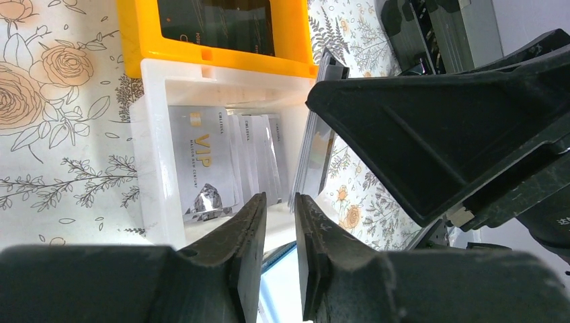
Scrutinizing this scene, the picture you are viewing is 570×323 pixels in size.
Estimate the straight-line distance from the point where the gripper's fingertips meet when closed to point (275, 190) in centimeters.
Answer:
14.8

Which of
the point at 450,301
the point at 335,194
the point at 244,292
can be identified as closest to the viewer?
the point at 450,301

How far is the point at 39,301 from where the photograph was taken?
29mm

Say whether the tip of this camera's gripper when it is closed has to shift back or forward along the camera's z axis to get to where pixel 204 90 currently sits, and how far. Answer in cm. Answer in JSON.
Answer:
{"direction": "forward", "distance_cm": 3.9}

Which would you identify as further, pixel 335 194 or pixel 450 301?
pixel 335 194

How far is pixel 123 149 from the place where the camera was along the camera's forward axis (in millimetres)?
208

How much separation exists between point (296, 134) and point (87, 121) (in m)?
0.191

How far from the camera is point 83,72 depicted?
0.632 feet

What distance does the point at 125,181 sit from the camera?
0.683ft

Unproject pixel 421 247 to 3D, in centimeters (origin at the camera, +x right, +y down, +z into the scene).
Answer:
(23.3, 14.4, 49.6)

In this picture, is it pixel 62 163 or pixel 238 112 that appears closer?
pixel 62 163

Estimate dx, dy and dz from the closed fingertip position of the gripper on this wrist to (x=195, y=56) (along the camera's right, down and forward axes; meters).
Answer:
(-0.049, -0.079, 0.012)

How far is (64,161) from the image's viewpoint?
0.606 feet

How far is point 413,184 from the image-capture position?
4.94 inches

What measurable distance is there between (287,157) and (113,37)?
0.600 ft

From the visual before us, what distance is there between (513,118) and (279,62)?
0.143 m

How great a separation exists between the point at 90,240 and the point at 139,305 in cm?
20.4

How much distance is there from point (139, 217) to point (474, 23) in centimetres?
49.4

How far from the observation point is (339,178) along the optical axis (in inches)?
14.51

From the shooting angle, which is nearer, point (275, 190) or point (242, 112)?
point (242, 112)

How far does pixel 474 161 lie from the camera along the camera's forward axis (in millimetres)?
114

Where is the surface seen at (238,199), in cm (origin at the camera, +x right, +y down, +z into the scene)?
(-4.4, 3.2, 26.3)

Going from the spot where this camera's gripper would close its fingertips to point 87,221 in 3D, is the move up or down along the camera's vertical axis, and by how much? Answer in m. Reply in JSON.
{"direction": "down", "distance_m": 0.020}

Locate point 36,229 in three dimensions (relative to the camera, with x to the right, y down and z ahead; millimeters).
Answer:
(-153, 40, 175)

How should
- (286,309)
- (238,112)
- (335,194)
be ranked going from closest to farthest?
(238,112) → (286,309) → (335,194)

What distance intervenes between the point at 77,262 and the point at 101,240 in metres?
0.199

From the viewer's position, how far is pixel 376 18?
43.9 centimetres
